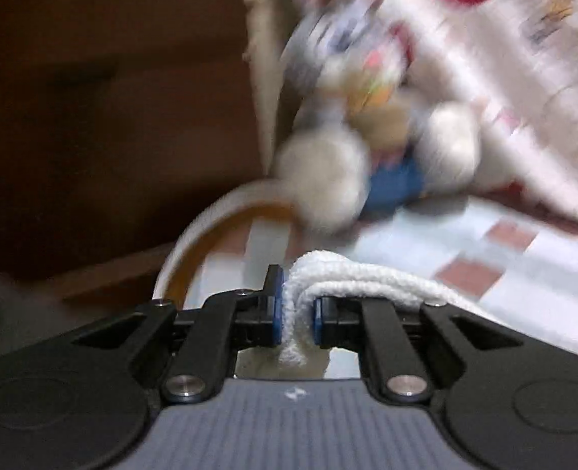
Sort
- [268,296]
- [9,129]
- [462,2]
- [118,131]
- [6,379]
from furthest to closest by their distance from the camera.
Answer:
[462,2] → [118,131] → [9,129] → [268,296] → [6,379]

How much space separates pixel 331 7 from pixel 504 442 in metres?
0.592

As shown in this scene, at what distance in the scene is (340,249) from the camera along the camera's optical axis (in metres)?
0.490

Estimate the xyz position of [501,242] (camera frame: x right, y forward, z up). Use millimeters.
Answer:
(283, 452, -17)

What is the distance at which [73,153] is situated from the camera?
0.280 m

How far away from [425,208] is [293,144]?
257 mm

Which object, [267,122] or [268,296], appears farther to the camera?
[267,122]

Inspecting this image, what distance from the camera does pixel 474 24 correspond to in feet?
1.639

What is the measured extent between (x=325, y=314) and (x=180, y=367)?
0.045 metres

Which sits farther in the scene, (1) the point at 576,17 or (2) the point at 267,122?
(2) the point at 267,122

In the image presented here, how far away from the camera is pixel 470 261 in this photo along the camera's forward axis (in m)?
0.427

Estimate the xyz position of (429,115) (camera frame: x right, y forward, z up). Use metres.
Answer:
(0.199, 0.492, 0.165)

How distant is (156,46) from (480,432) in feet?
1.100

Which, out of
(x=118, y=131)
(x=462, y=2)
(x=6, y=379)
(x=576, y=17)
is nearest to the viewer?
(x=6, y=379)

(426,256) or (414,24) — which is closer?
(426,256)

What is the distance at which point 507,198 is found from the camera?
547mm

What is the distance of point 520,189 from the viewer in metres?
0.517

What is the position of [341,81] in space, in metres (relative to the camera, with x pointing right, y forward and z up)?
(0.074, 0.498, 0.213)

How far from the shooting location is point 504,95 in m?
0.504

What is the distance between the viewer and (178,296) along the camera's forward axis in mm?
312

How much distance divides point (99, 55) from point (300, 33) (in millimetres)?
371

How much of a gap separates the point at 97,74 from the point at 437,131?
42.4cm

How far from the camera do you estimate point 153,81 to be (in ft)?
0.966
